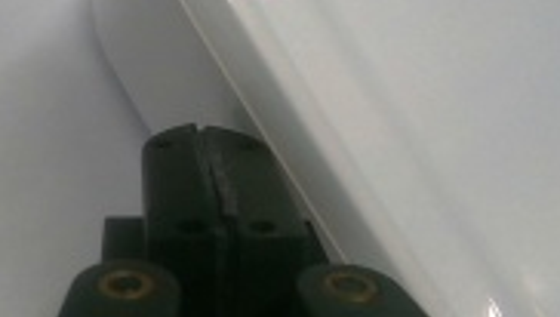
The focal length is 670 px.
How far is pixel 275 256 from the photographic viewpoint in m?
0.083

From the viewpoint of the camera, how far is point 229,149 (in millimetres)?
112

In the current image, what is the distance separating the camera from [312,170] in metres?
0.122

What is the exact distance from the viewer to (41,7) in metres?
0.164

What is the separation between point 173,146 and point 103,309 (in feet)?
0.159

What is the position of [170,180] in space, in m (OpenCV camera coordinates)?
(-0.016, 0.003, 0.098)

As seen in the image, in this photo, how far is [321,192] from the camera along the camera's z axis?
0.404 feet

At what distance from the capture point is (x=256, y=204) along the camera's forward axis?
92 mm

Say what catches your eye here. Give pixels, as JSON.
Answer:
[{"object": "container", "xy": [490, 63]}]

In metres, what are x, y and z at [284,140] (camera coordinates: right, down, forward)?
(0.000, -0.003, 0.122)

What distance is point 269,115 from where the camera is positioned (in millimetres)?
121

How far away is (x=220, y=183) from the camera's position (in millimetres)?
98
